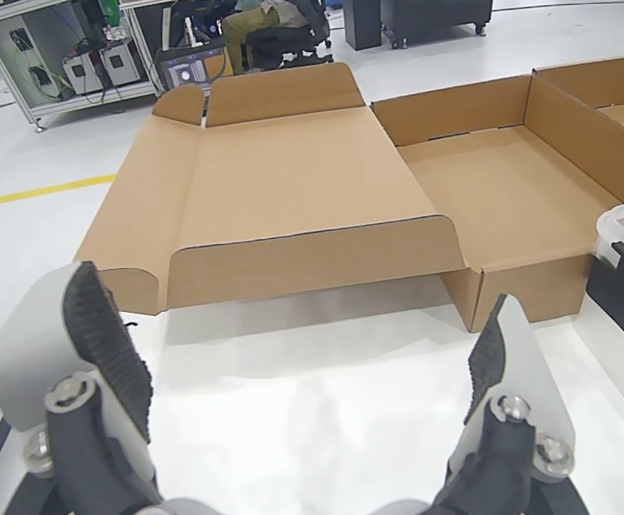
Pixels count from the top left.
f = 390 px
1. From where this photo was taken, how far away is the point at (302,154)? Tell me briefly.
Somewhere near 16.0 inches.
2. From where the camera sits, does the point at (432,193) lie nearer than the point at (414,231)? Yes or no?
No
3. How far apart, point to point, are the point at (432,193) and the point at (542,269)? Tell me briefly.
roughly 7.8 inches
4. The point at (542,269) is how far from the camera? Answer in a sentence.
The depth is 10.4 inches.
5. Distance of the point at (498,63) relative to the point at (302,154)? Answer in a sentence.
That's roughly 114.1 inches.
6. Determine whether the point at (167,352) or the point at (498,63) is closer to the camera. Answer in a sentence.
The point at (167,352) is nearer.
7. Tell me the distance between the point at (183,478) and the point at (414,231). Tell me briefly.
roughly 8.9 inches
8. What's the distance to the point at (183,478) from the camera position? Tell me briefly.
Estimated at 9.7 inches.
